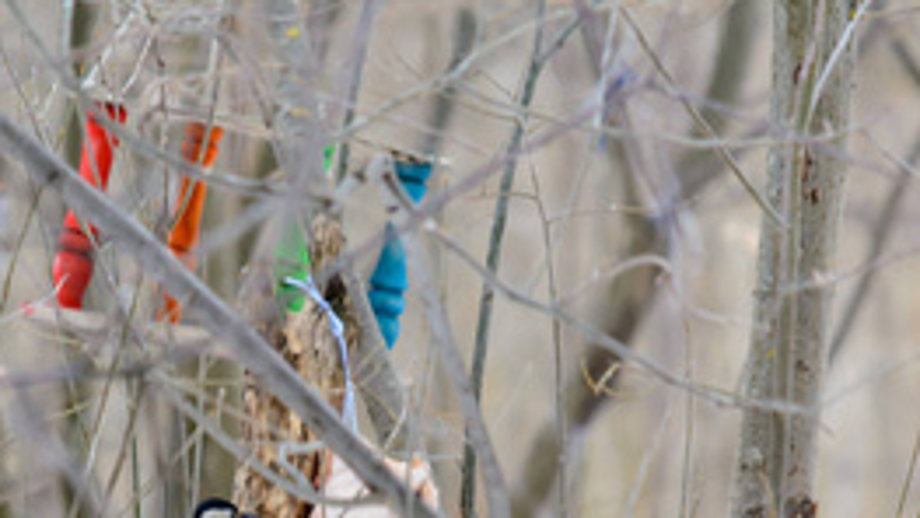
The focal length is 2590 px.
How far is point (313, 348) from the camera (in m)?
2.751
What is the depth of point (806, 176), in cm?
267.4
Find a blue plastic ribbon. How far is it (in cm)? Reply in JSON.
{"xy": [397, 257], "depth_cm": 279.0}
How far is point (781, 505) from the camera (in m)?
2.638
